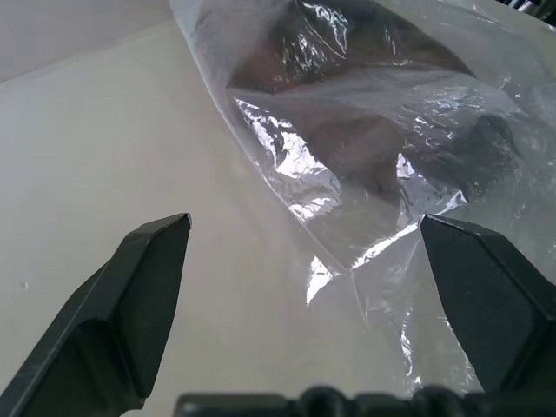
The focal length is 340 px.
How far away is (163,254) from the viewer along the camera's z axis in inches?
3.12

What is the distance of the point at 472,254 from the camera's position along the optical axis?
3.05 inches

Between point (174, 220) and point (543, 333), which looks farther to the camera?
point (174, 220)

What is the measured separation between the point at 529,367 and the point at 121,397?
0.253ft

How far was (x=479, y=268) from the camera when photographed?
74 millimetres

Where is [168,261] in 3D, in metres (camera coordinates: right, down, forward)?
(-0.026, 0.013, 0.082)

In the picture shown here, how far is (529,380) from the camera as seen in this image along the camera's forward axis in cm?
6.2

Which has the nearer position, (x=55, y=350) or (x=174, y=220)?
(x=55, y=350)

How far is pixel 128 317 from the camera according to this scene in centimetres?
6.3

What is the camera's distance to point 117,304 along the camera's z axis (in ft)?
0.20

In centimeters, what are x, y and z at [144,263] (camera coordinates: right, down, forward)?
(-2.7, 1.1, 7.0)

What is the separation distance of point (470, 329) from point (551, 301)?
0.065ft

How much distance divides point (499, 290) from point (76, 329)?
7.9cm

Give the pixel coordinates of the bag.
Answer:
(365,174)

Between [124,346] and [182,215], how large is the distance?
0.04 meters

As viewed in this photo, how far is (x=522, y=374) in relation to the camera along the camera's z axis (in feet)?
0.21

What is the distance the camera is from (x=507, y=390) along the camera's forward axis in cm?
6.5
